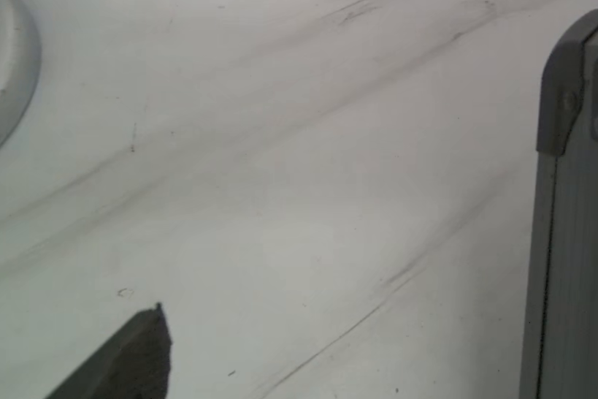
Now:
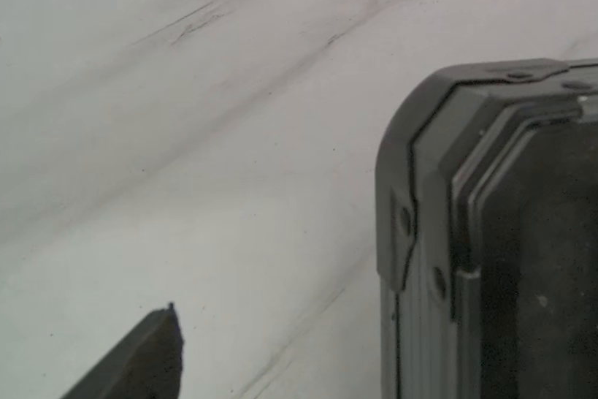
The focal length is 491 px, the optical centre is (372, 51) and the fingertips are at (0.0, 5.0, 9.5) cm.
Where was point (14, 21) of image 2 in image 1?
out of view
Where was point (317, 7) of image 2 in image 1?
[446, 10]
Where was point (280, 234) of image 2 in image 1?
[418, 174]
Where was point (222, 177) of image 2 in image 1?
[374, 125]
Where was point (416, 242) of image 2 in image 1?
[580, 111]
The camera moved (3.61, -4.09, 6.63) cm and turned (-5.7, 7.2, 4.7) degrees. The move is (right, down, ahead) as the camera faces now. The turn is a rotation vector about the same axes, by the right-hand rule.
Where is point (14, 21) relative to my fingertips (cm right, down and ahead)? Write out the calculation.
In image 1: out of view, so can't triangulate
Estimated depth ≈ 23.0 cm
Right of the camera ≈ -16.9 cm
Down from the camera ≈ -1.3 cm
From the fingertips = (right, down, depth) - fingertips = (-16.9, -1.3, 23.0) - (0.0, 5.0, 9.5) = (-16.9, -6.3, 13.5) cm
Between the fingers? no
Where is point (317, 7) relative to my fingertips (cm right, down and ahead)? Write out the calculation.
In image 1: (446, 10)
Lens distortion: small
Corrected for the turn = (446, 10) rotated by (5.7, -7.2, -4.7) degrees = (379, -43)
Disparity in x = 379 - 317 = 62 px
Pixels from centre = 379 - 372 = 7 px
Depth = (focal length * move right - pixels from centre * move ahead) / disparity = (491 * 3.61 - 7 * 6.63) / 62 = (1772.51 - 46.41) / 62 = 1726.1 / 62 = 27.8 cm
Right of the camera ≈ -3.1 cm
Down from the camera ≈ -2.3 cm
From the fingertips = (right, down, depth) - fingertips = (-3.1, -2.3, 27.8) - (0.0, 5.0, 9.5) = (-3.1, -7.3, 18.3) cm
Between the fingers? no
